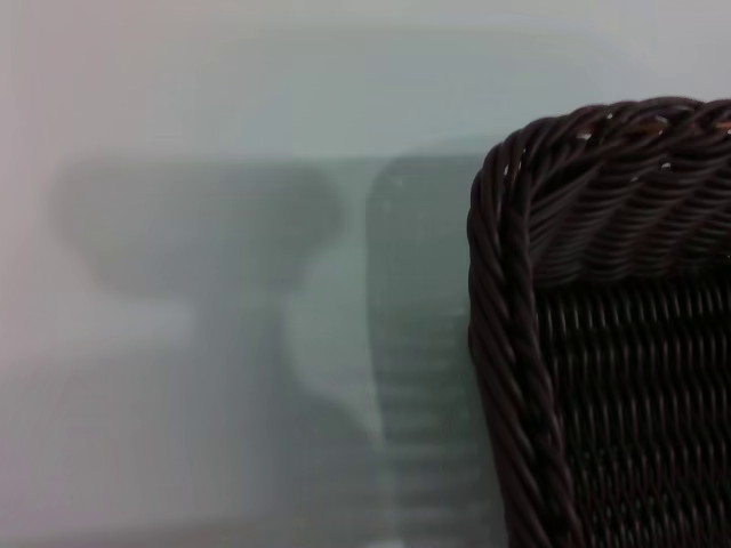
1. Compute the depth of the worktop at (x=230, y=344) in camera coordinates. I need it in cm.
27.5 cm.
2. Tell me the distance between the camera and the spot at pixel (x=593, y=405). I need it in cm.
28.5 cm.
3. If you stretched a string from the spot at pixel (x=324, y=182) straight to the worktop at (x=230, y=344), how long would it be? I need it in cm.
8.0 cm.
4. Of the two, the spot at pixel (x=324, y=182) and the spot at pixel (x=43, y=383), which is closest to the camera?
The spot at pixel (x=43, y=383).
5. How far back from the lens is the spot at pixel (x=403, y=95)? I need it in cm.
31.8 cm.
